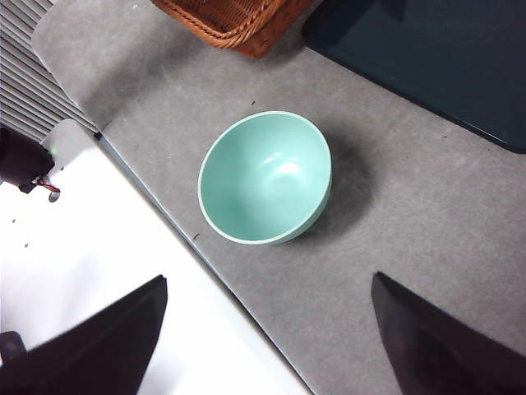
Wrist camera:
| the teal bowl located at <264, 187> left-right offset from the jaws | left by 0.2 in |
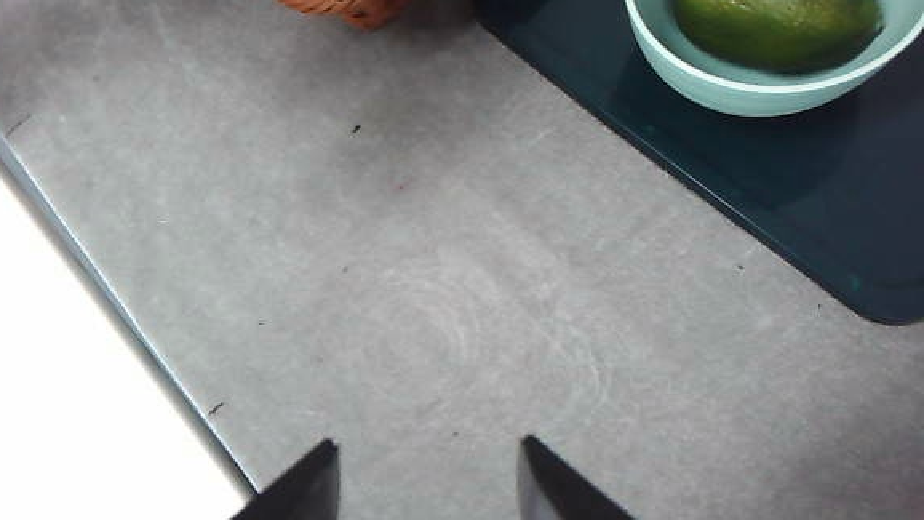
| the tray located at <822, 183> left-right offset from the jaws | right by 6.8 in |
